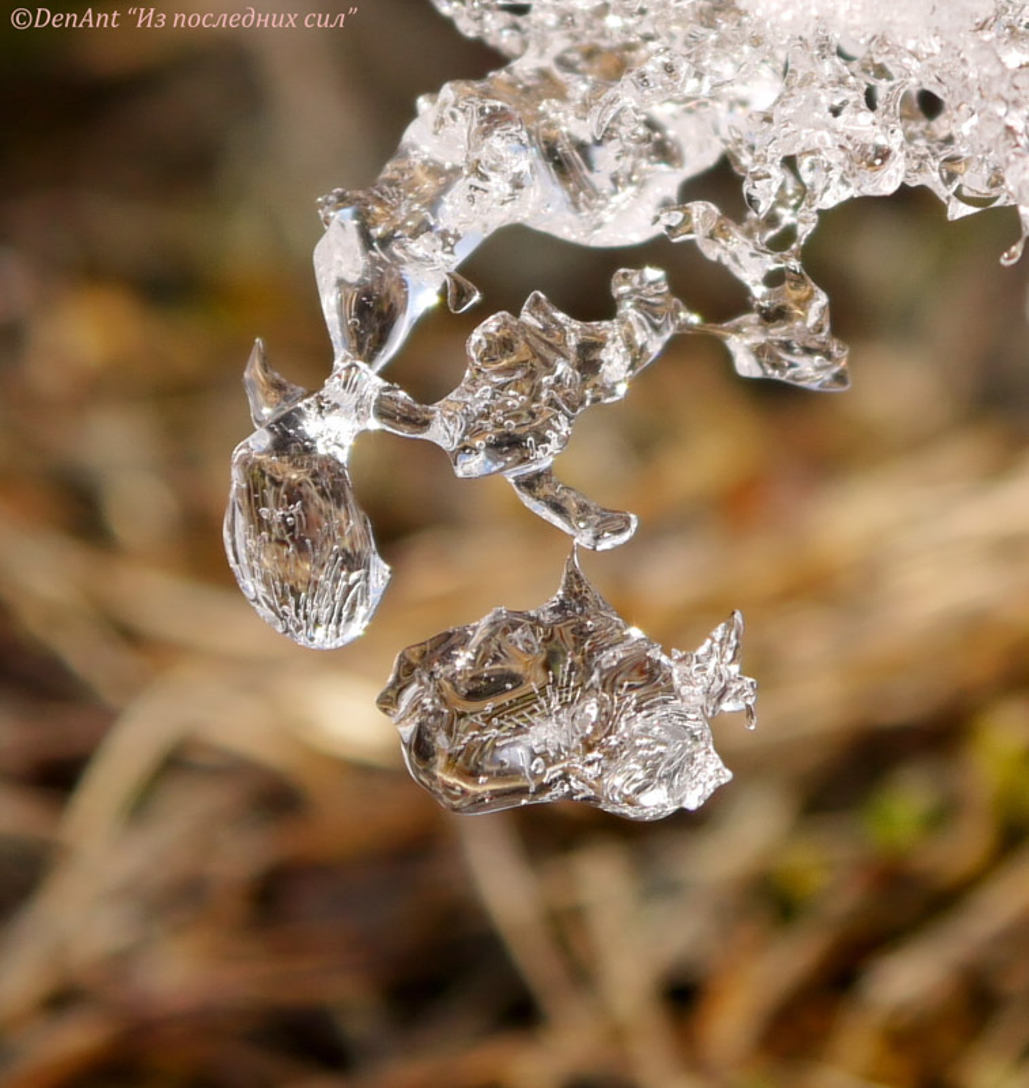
Question: Can you tell how far the teardrop shaped ice at (306, 520) is from the camera?
A) 3.9 in B) 2.7 in C) 5.7 in
Answer: C

Question: Camera distance of the ice crystal at (564, 709)?
A) 5.9 in B) 9.3 in
Answer: A

Question: What's the camera depth reading for point (502, 667)?
A) 9.6 in B) 5.9 in
Answer: B

